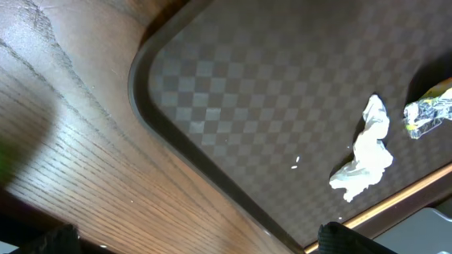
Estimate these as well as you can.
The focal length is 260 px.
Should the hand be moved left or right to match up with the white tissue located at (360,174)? Right.
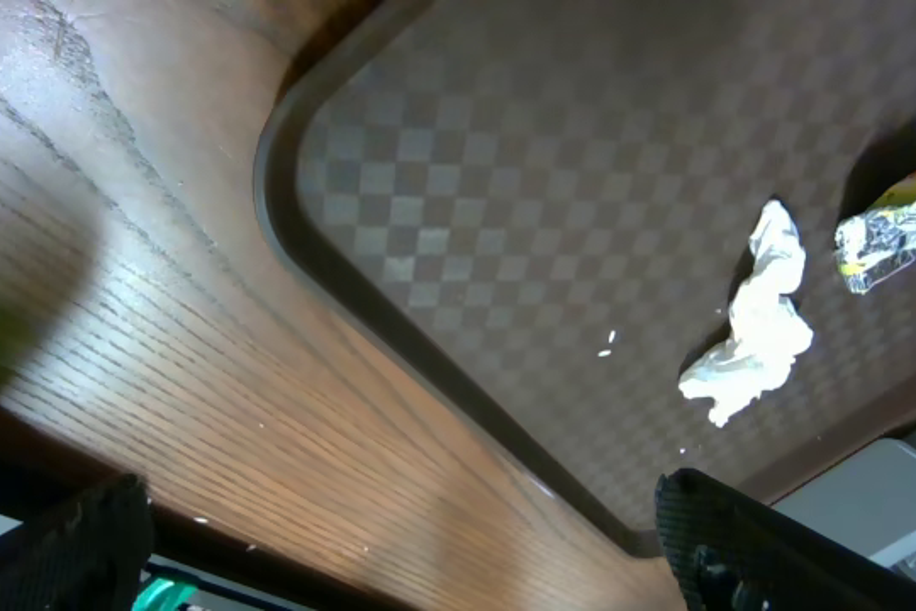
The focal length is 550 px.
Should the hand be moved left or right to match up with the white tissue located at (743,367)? Right.
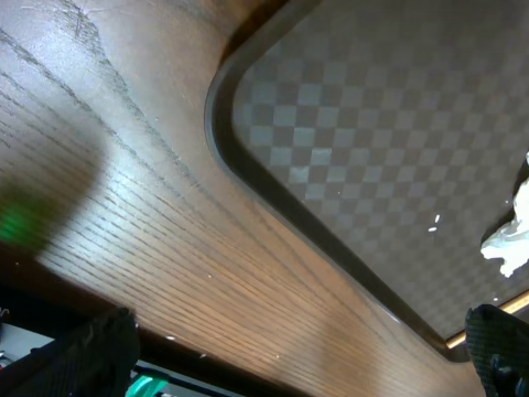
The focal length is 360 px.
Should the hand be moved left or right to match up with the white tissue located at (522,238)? Right.
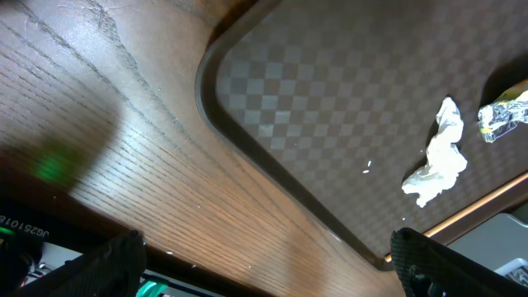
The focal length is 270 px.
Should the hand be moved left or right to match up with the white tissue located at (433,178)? Right.
